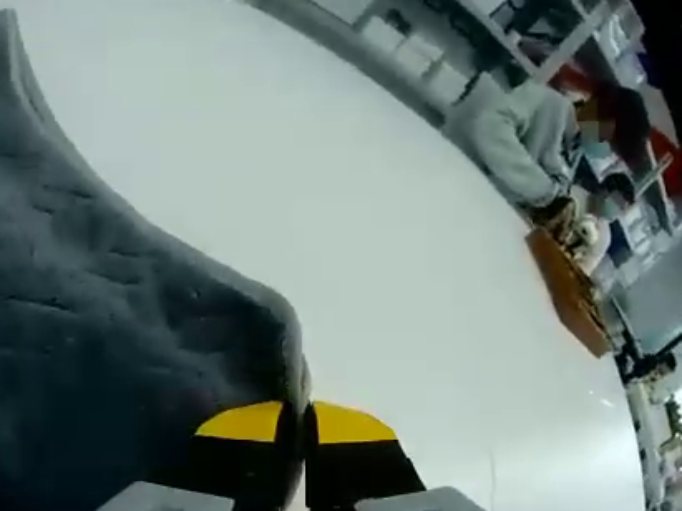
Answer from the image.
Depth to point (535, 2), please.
That's 1.757 meters.
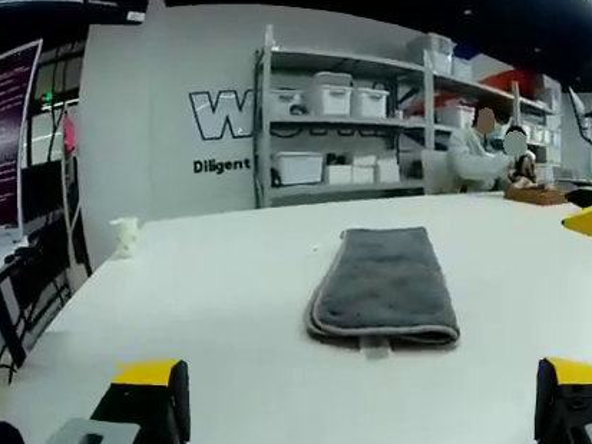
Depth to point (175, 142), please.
That's 2.523 meters.
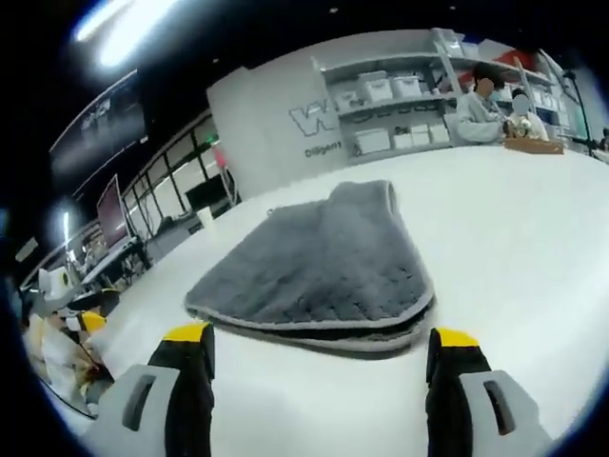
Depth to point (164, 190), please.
That's 3.636 meters.
